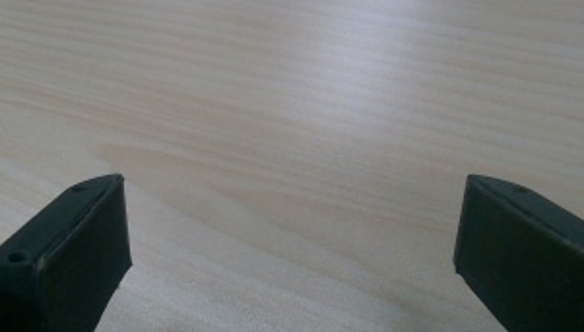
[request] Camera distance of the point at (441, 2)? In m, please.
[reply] 0.221 m
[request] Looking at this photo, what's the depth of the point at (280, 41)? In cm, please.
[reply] 19.6 cm
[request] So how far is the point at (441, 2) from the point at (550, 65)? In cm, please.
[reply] 6.1 cm
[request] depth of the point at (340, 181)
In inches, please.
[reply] 5.7 in
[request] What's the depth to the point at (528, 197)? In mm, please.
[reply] 83 mm
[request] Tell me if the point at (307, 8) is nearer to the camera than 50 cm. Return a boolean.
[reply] true
